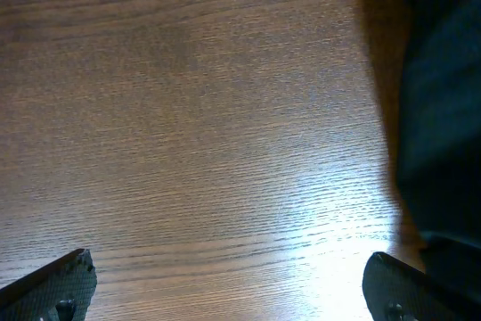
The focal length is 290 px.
From the hand camera, give the dark cloth at pixel [468, 134]'s vertical offset from the gripper centerline. (Unit: cm) Reply in plain English.
Answer:
About 2.0 cm up.
how far forward along the gripper's pointing direction is the dark cloth at pixel [468, 134] relative to the finger tips
(Unit: cm) Reply in plain English.
Answer:
About 7.5 cm.
In which lateral direction, left or right, does the dark cloth at pixel [468, 134] sit relative to the gripper? Reply in plain English.
Answer:
Should be right.
